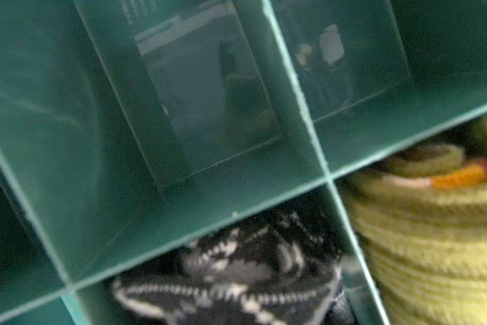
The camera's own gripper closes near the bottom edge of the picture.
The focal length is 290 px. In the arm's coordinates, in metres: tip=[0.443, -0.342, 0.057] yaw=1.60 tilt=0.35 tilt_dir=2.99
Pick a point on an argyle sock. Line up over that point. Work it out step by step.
Argyle sock: pixel (239, 301)
Where the gripper would land: (248, 257)
Gap right in the picture ~ -0.005 m
Gap up in the picture ~ 0.026 m, ignoring height (the point only appears below the landing spot because of the viewpoint)
Picture right, in the arm's axes = (cos(yaw), sin(yaw)) = (cos(1.60), sin(1.60)) = (-0.029, 1.000)
Picture up, in the arm's axes = (-sin(yaw), cos(yaw)) = (-1.000, -0.029)
Move = gap right * picture right + gap up * picture up = -0.005 * (-0.029, 1.000) + 0.026 * (-1.000, -0.029) = (-0.026, -0.006) m
Target = tip + move = (0.443, -0.342) + (-0.026, -0.006) = (0.417, -0.348) m
Distance to move = sqrt((-0.026)**2 + (-0.006)**2) = 0.027 m
Lined up before moving (within 0.02 m)? 0.027 >= 0.02, so no
